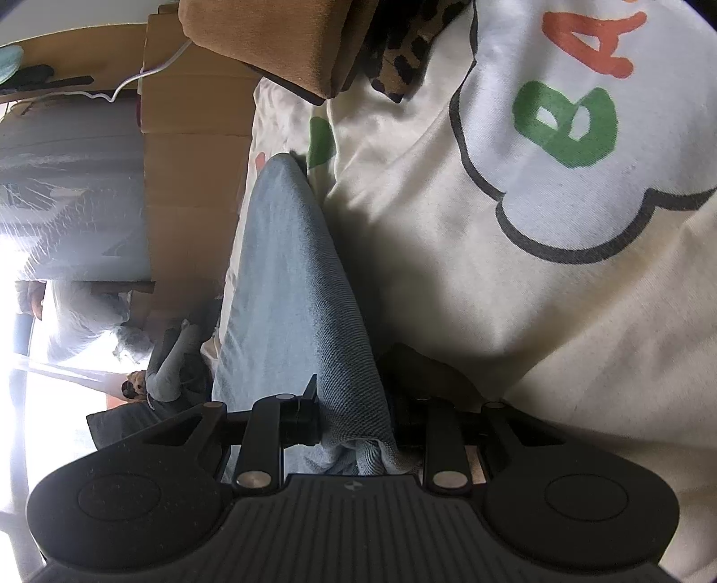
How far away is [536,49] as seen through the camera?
0.074 meters

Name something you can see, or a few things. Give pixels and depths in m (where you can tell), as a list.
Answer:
- brown cushion [268,40]: 0.118 m
- jeans [291,268]

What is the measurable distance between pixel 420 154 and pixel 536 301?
78mm

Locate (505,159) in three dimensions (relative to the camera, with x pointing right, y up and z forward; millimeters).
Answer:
(53, 50, 100)

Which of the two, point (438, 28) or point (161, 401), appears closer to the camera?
point (438, 28)

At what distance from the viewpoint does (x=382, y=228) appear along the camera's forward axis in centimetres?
15.7

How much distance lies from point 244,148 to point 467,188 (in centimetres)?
54.9

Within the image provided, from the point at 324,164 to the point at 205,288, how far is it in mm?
856

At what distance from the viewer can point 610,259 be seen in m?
0.067

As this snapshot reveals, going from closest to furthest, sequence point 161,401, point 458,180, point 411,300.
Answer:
point 458,180, point 411,300, point 161,401

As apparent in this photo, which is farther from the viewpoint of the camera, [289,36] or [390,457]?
[289,36]

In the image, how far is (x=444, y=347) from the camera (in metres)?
0.126

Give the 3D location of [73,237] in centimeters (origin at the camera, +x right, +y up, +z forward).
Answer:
(-74.1, 17.2, 62.8)

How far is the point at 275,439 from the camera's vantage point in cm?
7.2

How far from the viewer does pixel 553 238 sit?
80 mm

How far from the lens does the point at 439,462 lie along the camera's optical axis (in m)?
0.063

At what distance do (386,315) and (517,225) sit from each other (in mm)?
81

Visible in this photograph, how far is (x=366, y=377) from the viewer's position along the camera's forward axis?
98mm
